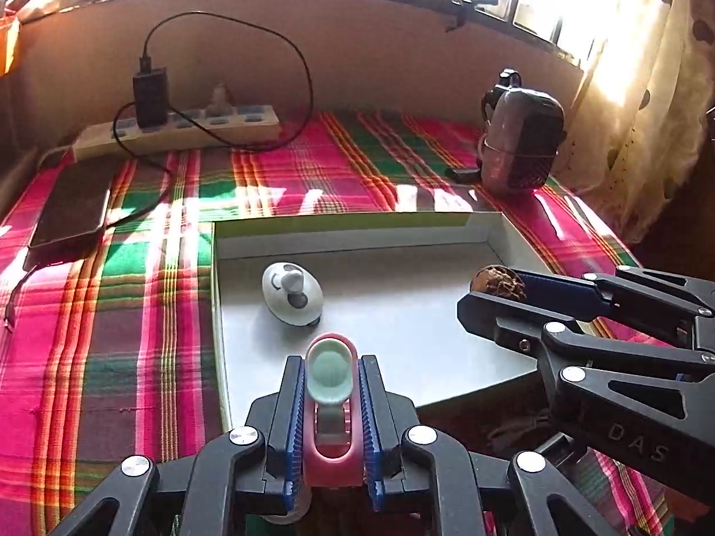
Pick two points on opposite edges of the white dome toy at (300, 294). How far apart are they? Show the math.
Actual span ~ 3.7 cm
Endpoints: (263, 294), (322, 294)
Span in pixels = 322 - 263 = 59 px
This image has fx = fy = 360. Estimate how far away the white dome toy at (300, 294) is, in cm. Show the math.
Depth = focal length * actual span / span in pixels = 360 * 3.7 / 59 = 22.6 cm
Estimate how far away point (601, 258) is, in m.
0.334
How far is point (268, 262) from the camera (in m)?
0.251
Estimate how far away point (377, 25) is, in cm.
42.7
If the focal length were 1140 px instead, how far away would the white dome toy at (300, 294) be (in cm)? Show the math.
Depth = focal length * actual span / span in pixels = 1140 * 3.7 / 59 = 71.5 cm
